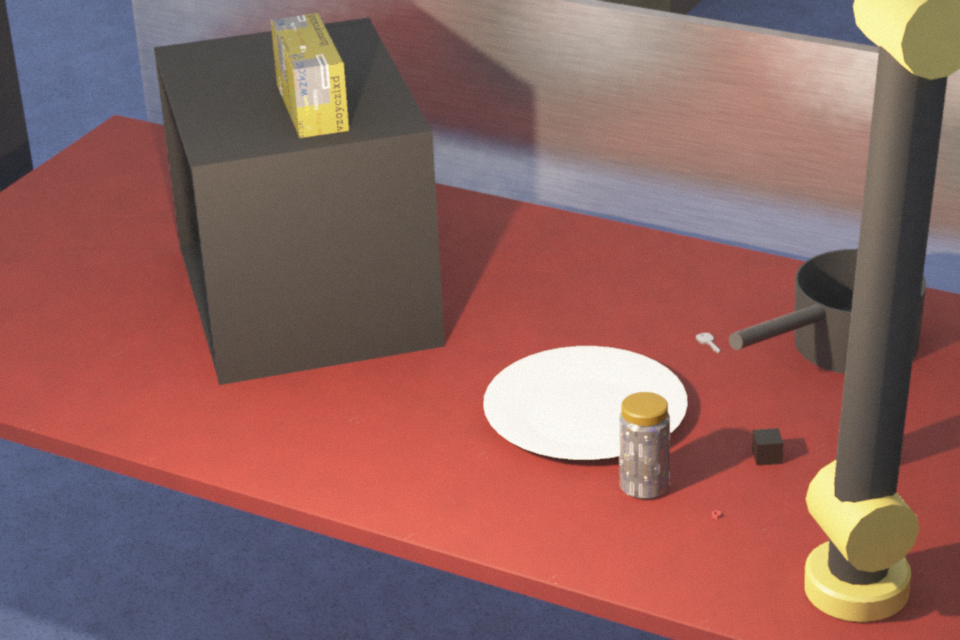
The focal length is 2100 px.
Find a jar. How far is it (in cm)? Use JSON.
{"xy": [644, 445], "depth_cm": 248.6}
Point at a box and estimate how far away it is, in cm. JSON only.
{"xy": [309, 75], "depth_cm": 263.5}
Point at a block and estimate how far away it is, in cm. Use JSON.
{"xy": [767, 446], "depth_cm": 256.9}
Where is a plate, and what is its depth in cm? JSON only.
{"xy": [575, 399], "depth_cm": 271.7}
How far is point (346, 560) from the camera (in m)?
3.457
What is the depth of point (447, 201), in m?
3.201
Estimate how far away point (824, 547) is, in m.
2.384
